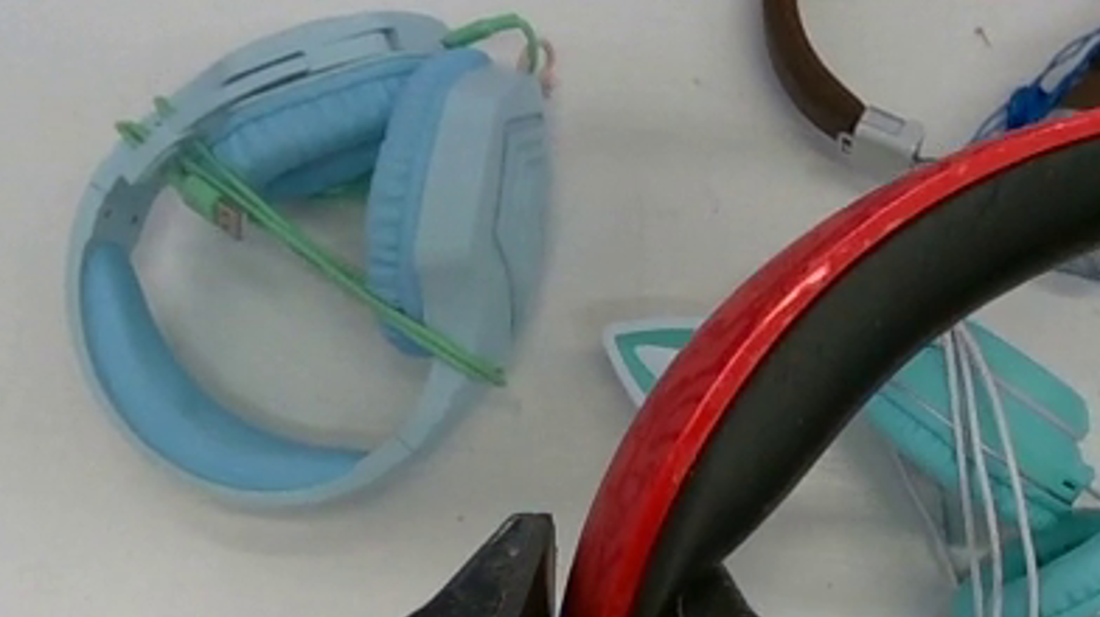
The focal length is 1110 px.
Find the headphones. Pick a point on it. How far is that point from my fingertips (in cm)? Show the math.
Where the fingertips would meet: pixel (607, 544), depth ≈ 14.9 cm
Headphones: pixel (377, 102), depth ≈ 40.3 cm
Ahead = object depth − fingertip depth = 40.3 − 14.9 = 25.4 cm
Right of the fingertips ≈ -9.3 cm
Down from the fingertips ≈ -13.3 cm
Total distance = √(ahead² + right² + down²) = √(25.4² + (-9.3)² + (-13.3)²) = 30.1 cm
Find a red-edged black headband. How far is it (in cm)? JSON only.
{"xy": [770, 380], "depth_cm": 11.6}
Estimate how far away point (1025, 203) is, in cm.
12.4
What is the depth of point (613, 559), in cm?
11.1
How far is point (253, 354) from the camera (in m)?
0.48
